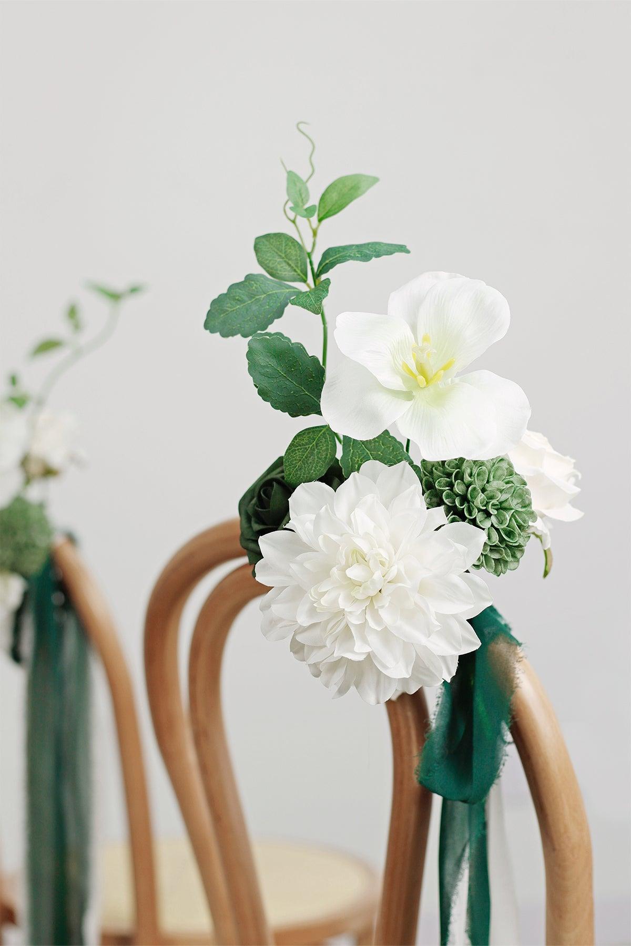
I'd like the real length of the green pompom chrysanthemum at pixel [485, 505], please. Report lengths in centimetres. Reply in plain English.
Based on the photo, the length of the green pompom chrysanthemum at pixel [485, 505] is estimated at 7.4cm.

How far would I have to move to get from the green pompom chrysanthemum at pixel [485, 505] to the green rose at pixel [272, 504] in a straight line (centimetres)? Reply in plain English.
The real-world distance between the green pompom chrysanthemum at pixel [485, 505] and the green rose at pixel [272, 504] is approximately 12.5cm.

From the camera, how far is the green pompom chrysanthemum at pixel [485, 505] (centimetres)? Reply in plain English.
From the look of it, the green pompom chrysanthemum at pixel [485, 505] is 72.6cm from the camera.

